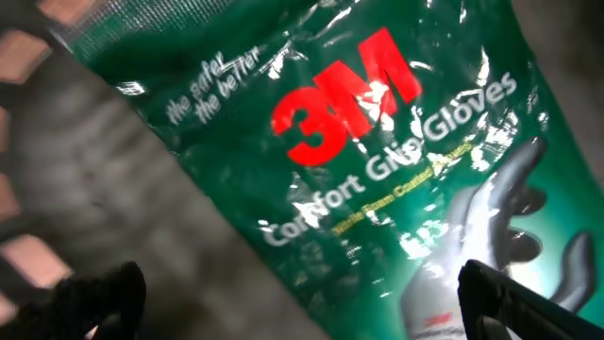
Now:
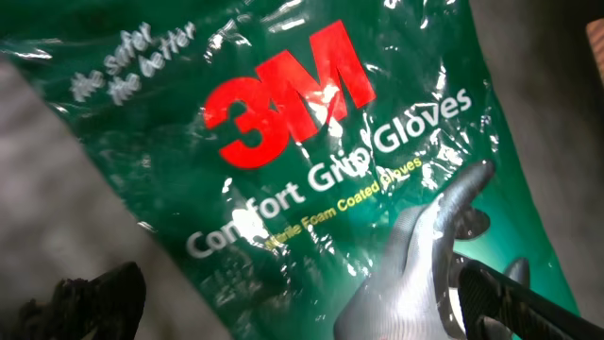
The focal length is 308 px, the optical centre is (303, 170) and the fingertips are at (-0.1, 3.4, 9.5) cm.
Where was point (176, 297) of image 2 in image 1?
[257, 281]
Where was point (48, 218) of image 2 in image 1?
[153, 220]
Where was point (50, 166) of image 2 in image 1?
[152, 178]
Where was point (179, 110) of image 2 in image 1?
[252, 121]
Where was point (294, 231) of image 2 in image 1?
[357, 218]
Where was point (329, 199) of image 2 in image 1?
[387, 187]
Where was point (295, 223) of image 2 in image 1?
[358, 210]
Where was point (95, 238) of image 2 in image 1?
[190, 234]
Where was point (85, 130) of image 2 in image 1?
[179, 146]
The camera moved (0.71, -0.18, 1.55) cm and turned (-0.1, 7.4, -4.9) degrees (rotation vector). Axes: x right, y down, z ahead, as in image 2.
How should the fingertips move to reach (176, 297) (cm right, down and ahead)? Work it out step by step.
Same point in image 1: (257, 281)
Lens distortion: small
With the camera's turn undone = (257, 281) rotated by (0.1, -7.4, 4.9) degrees = (206, 278)
Disparity in x = 206 - 176 = 30 px
Pixels from centre = 206 - 303 = -97 px
Depth = (focal length × move right - pixels from centre × move ahead) / disparity = (308 × 0.71 - (-97) × 1.55) / 30 = (218.68 - (-150.35)) / 30 = 369.03 / 30 = 12.3 cm
Right of the camera = (x - centre x) × depth / focal length = (176 - 303) × 12.3 / 308 = -5.1 cm
Down from the camera = (y - centre y) × depth / focal length = (297 - 170) × 12.3 / 308 = 5.1 cm
From the fingertips = (right, down, depth) - fingertips = (-5.1, 5.1, 12.3) - (-0.1, 3.4, 9.5) = (-5.0, 1.7, 2.8) cm
Would closing now pinch that exact spot? no
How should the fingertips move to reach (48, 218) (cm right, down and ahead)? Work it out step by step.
Same point in image 1: (153, 220)
Lens distortion: small
With the camera's turn undone = (153, 220) rotated by (0.1, -7.4, 4.9) degrees = (96, 208)
Disparity in x = 96 - 48 = 48 px
Pixels from centre = 96 - 303 = -207 px
Depth = (focal length × move right - pixels from centre × move ahead) / disparity = (308 × 0.71 - (-207) × 1.55) / 48 = (218.68 - (-320.85)) / 48 = 539.53 / 48 = 11.2 cm
Right of the camera = (x - centre x) × depth / focal length = (48 - 303) × 11.2 / 308 = -9.3 cm
Down from the camera = (y - centre y) × depth / focal length = (218 - 170) × 11.2 / 308 = 1.7 cm
From the fingertips = (right, down, depth) - fingertips = (-9.3, 1.7, 11.2) - (-0.1, 3.4, 9.5) = (-9.2, -1.7, 1.7) cm
Would closing now pinch that exact spot? no
